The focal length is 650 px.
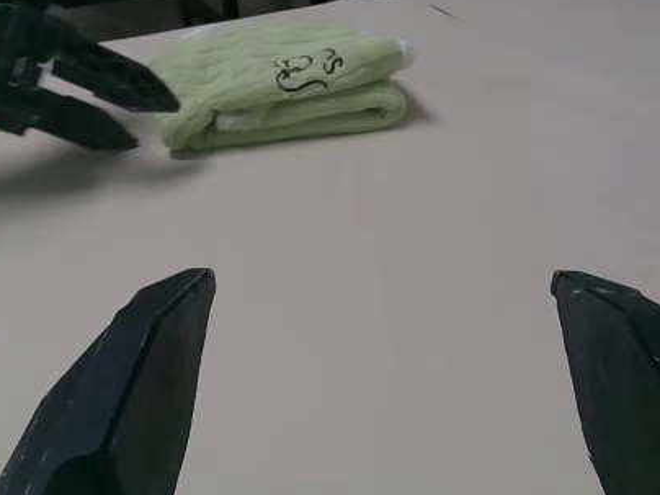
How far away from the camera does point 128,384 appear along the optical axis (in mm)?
86

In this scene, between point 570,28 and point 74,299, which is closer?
point 74,299

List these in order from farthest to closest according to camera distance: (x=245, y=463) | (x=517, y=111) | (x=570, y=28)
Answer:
(x=570, y=28) → (x=517, y=111) → (x=245, y=463)

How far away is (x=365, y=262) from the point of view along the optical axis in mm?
308

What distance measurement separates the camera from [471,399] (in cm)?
24.1

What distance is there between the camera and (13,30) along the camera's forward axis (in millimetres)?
329

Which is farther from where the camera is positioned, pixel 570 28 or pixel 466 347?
pixel 570 28

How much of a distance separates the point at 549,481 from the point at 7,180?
0.34m

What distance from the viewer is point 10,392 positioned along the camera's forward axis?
24.6 centimetres

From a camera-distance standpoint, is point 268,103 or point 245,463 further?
point 268,103

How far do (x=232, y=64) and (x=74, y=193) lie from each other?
5.35 inches

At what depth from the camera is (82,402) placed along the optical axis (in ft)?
0.27

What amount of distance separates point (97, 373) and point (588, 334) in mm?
78

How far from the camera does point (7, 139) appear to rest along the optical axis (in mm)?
435

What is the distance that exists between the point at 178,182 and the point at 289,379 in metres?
0.18

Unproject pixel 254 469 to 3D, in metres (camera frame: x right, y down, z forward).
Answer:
(-0.025, 0.074, 0.215)

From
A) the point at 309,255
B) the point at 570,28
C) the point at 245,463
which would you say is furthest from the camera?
the point at 570,28

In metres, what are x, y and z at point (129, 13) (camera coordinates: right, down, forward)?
(-0.371, -0.433, 1.184)

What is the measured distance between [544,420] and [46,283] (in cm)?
22.6

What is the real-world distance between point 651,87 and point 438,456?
0.39 m

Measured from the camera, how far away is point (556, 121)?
0.44 meters

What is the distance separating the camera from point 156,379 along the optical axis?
95mm

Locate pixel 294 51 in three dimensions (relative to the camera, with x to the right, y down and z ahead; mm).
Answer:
(-23, -130, 429)
